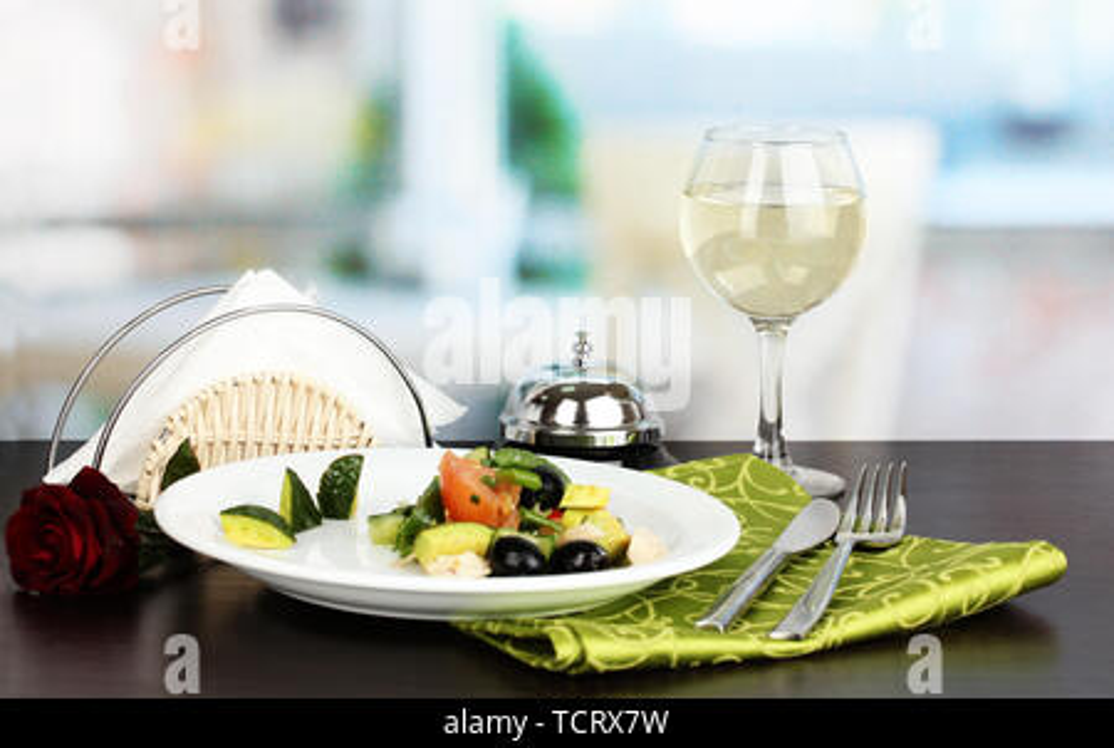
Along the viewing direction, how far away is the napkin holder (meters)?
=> 1.20 m.
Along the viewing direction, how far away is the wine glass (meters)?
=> 1.21 m.
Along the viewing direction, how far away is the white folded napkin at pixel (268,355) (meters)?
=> 1.23 m.
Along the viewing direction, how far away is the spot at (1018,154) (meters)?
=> 1.42 m.
